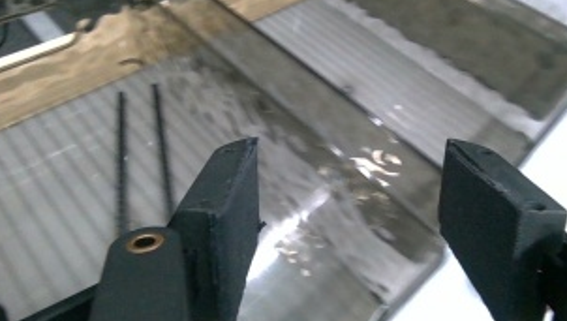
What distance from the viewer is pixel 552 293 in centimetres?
6.6

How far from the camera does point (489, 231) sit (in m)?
0.077

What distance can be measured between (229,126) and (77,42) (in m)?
0.122

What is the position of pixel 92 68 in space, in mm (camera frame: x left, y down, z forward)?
(134, -65, 297)

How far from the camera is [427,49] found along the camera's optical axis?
1.141ft

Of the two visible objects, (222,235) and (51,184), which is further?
(51,184)

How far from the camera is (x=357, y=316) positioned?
214 mm

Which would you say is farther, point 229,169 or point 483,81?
point 483,81

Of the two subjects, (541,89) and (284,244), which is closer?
(284,244)

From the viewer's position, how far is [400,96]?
0.319m

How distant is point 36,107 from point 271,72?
16.3 cm

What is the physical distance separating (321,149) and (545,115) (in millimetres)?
218

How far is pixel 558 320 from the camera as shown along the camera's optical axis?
65mm

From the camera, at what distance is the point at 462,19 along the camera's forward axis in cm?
30.7

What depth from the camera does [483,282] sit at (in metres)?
0.080

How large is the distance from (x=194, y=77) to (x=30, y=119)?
115mm

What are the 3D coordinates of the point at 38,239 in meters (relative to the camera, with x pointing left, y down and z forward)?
(0.132, 0.043, 0.233)
